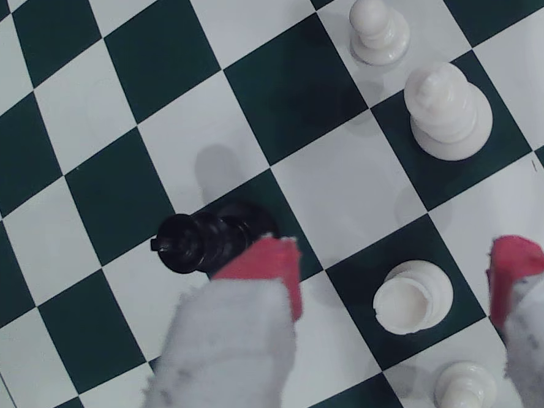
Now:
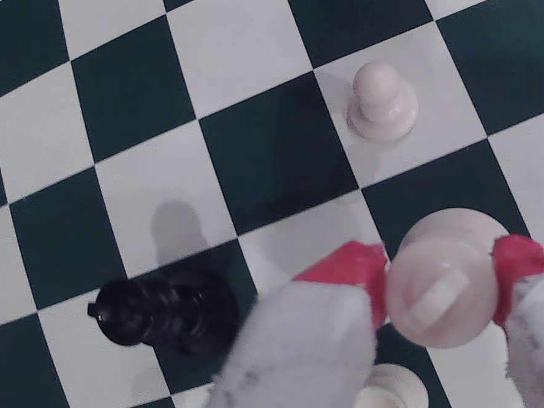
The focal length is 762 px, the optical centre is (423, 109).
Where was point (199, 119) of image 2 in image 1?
[223, 69]
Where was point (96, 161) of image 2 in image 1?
[138, 122]
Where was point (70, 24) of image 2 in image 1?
[96, 6]
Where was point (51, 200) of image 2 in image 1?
[102, 163]
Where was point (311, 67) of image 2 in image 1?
[314, 9]
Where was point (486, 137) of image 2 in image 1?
[471, 49]
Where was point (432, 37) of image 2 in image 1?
out of view
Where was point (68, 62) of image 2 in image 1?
[101, 39]
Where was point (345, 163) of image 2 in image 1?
[354, 88]
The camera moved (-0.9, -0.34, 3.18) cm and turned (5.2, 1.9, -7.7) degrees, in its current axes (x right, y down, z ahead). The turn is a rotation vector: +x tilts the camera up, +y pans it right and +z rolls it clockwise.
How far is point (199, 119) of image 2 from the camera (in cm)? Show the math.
Match in image 1: (223, 69)
Lens distortion: too large to triangulate
Estimated depth: about 20.8 cm
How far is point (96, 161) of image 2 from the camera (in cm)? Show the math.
Match in image 1: (138, 122)
Lens distortion: too large to triangulate
Estimated depth: about 20.7 cm
